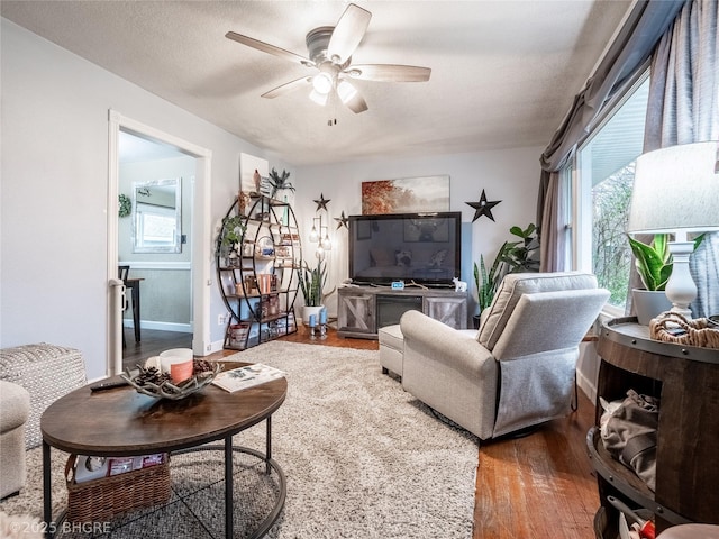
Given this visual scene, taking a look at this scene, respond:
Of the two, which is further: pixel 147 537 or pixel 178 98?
pixel 178 98

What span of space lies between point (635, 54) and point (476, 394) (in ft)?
5.98

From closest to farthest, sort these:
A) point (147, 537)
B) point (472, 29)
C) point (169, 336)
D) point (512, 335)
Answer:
1. point (147, 537)
2. point (512, 335)
3. point (472, 29)
4. point (169, 336)

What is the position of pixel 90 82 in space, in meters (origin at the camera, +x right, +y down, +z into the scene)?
(-1.95, -1.35, 2.42)

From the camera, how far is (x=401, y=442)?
1786 mm

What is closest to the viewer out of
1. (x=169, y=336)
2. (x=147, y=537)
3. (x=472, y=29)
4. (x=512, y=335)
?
(x=147, y=537)

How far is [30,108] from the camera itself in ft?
6.87

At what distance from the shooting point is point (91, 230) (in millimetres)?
2447

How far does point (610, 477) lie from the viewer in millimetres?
954

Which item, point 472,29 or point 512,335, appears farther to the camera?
point 472,29

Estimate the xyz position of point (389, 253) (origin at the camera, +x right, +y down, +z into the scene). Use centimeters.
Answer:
(40, -22, 444)

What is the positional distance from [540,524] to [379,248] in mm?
3484

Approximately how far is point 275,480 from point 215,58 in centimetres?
265

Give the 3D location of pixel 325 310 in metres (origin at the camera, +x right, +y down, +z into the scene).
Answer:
(-0.46, 0.55, 4.49)

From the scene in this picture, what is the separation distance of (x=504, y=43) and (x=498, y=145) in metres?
2.13

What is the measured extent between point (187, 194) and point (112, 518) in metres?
4.13

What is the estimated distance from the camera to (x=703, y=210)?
0.90 m

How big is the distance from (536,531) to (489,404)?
0.58 m

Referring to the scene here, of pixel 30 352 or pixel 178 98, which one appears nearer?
pixel 30 352

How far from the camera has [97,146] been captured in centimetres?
247

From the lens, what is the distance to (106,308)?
2.55 m

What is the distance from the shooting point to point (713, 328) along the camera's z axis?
33.3 inches

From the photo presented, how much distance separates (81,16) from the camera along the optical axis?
196 cm
